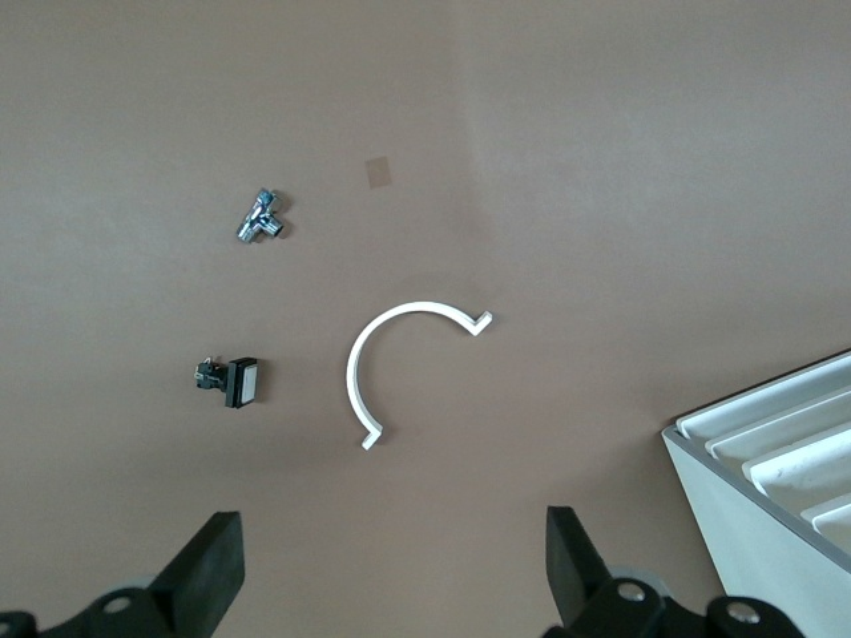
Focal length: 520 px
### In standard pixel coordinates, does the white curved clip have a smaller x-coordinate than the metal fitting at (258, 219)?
no

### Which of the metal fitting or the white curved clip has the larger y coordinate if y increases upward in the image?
the metal fitting

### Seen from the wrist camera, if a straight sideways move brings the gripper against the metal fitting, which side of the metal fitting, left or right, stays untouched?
left

